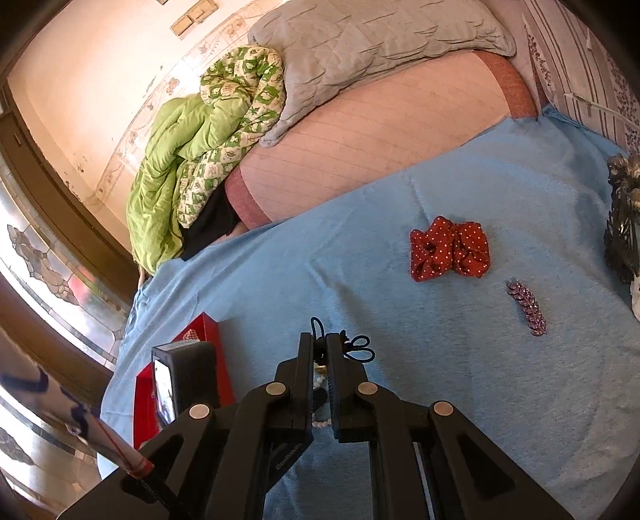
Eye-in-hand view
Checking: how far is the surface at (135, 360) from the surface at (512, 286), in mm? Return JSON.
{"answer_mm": 745}
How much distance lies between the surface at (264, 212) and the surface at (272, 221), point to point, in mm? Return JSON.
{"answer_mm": 30}
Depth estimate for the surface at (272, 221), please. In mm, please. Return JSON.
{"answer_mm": 584}
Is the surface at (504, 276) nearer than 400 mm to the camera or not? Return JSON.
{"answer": true}
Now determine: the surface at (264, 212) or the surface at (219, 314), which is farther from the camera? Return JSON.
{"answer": "surface at (264, 212)"}
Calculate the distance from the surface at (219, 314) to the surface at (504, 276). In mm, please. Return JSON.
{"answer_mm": 447}
